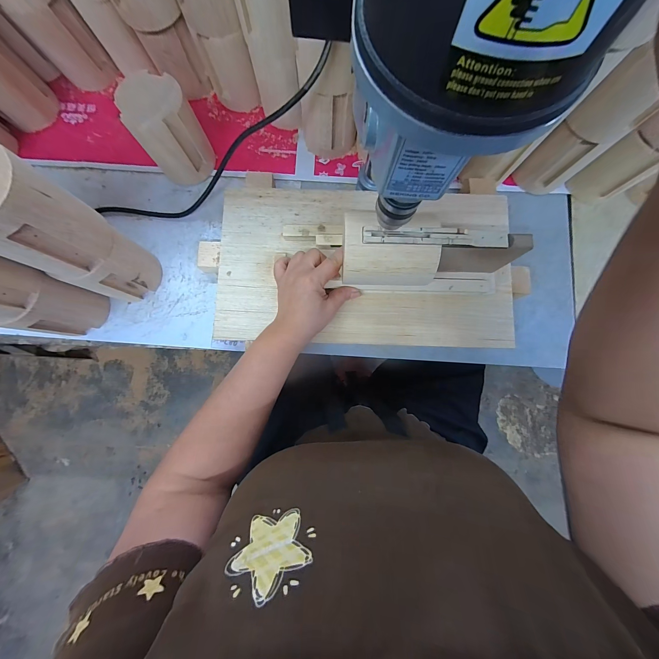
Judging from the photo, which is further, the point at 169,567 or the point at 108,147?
the point at 108,147

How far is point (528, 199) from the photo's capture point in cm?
42.0

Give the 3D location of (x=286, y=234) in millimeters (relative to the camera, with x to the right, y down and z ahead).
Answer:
(-57, -126, 369)

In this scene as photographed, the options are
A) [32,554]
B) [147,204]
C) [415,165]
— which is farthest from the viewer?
[32,554]

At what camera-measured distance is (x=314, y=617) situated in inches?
5.37

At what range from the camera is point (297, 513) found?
0.599 ft

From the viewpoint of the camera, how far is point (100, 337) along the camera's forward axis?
0.381m

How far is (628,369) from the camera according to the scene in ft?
0.544

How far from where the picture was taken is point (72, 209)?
0.838 feet

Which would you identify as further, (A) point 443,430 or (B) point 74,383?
(B) point 74,383

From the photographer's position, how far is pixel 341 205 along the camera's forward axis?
1.239ft

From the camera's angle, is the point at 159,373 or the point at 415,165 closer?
the point at 415,165

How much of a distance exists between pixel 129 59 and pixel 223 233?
0.998ft

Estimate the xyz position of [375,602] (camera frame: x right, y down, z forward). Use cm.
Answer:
(2.3, 13.8, 14.0)

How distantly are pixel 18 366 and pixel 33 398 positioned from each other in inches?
5.16

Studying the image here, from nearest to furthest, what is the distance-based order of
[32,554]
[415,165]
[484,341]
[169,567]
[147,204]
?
1. [415,165]
2. [169,567]
3. [484,341]
4. [147,204]
5. [32,554]

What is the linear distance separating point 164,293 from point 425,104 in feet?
1.309

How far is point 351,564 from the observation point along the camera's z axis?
157mm

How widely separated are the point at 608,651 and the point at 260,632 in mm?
160

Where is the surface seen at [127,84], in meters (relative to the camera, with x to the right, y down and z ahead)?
(-0.233, -0.283, 0.320)

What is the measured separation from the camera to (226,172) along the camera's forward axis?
1.350 ft

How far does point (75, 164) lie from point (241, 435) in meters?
0.481

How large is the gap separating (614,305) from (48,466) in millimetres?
1524
